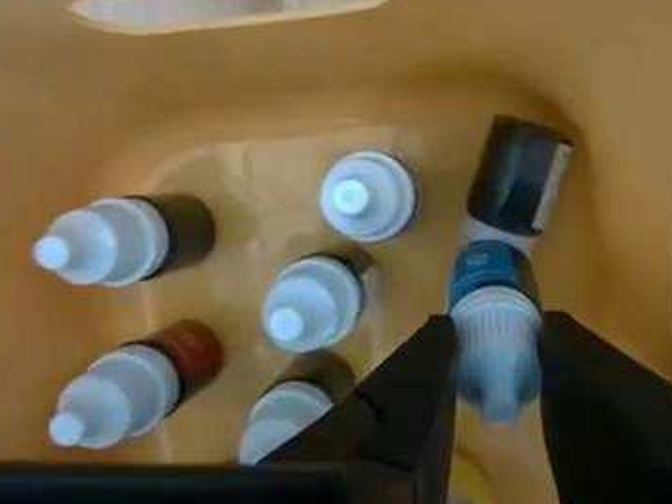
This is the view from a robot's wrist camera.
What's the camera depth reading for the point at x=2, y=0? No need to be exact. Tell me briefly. 0.09 m or so.
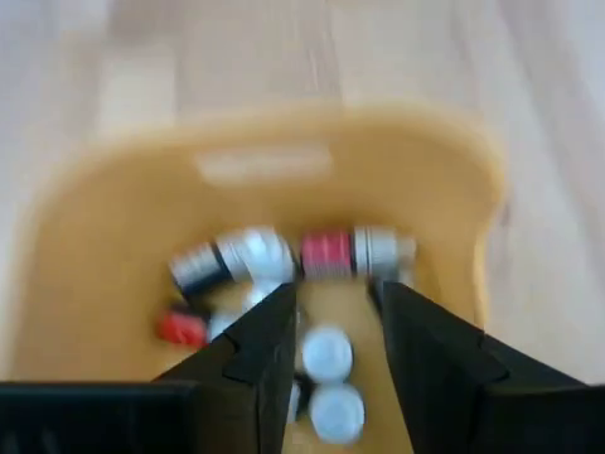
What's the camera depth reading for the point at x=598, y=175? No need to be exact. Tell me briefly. 0.18 m or so.
